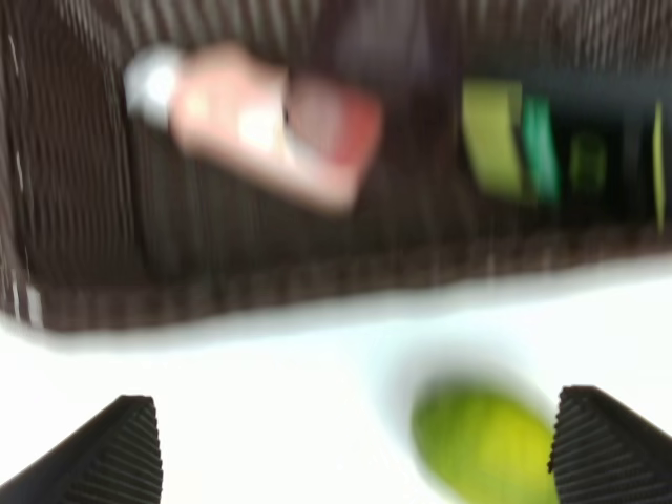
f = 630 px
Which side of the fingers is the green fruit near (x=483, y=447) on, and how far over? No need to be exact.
5 cm right or so.
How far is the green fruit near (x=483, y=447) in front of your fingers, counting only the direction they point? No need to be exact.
About 10 cm.
